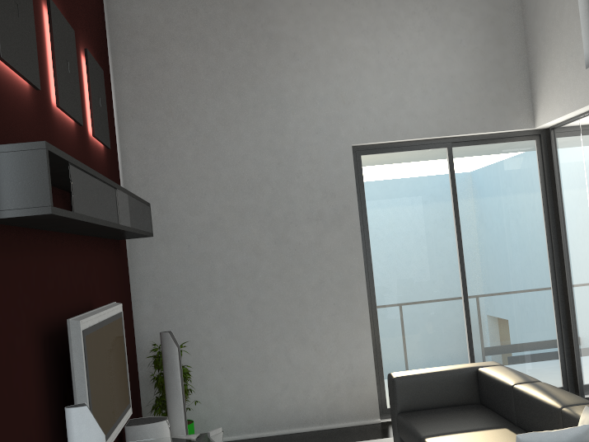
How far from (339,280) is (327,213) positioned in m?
0.66

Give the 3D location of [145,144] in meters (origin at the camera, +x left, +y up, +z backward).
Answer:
(1.43, 0.73, -6.99)

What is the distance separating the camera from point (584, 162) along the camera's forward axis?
6.69 metres

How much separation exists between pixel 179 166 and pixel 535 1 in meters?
3.76

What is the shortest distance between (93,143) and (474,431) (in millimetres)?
3555

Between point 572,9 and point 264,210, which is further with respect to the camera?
point 264,210

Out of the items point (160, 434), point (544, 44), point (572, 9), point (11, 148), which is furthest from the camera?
point (544, 44)

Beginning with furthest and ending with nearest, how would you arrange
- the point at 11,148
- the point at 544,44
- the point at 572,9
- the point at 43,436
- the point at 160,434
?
the point at 544,44, the point at 572,9, the point at 160,434, the point at 43,436, the point at 11,148

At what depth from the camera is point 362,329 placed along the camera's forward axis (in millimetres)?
7069

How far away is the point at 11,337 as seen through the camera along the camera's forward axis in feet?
10.7

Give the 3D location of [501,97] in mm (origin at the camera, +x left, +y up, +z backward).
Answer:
(-2056, 1224, -7285)

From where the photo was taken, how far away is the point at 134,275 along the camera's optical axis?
6.92 metres

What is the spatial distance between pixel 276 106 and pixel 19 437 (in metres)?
4.52

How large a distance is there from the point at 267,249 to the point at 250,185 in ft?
2.08

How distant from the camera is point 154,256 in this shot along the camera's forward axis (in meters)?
6.95

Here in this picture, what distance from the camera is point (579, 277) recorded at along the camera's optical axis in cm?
699

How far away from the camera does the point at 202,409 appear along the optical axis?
6914 millimetres

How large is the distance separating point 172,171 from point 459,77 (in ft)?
9.74

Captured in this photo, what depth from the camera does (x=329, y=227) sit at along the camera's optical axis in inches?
279

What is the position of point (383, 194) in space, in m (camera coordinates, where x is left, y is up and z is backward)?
(-0.88, 0.27, -7.25)

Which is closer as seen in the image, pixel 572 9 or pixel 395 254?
pixel 572 9

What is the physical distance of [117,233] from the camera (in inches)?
208

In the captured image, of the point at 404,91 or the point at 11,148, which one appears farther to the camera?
the point at 404,91
